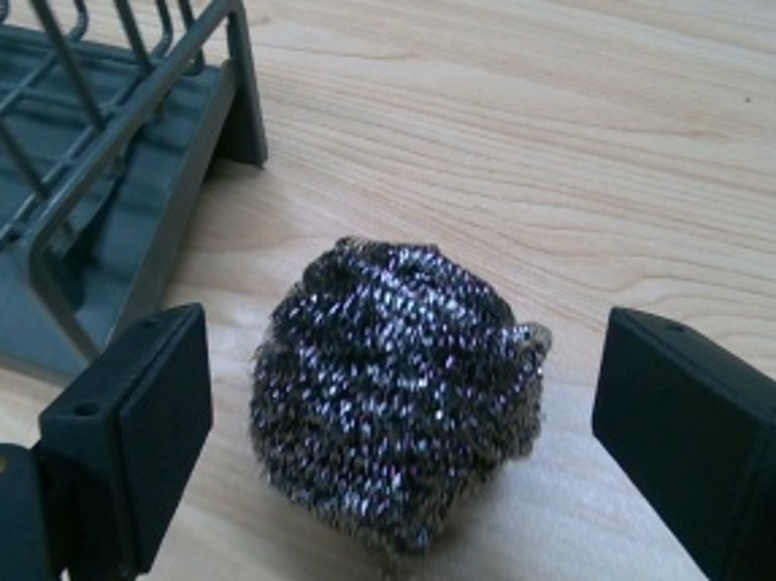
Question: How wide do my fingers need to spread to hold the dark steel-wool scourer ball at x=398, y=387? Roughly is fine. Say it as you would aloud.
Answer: two inches

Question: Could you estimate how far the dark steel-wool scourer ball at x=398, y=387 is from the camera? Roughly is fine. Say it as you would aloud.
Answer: four inches

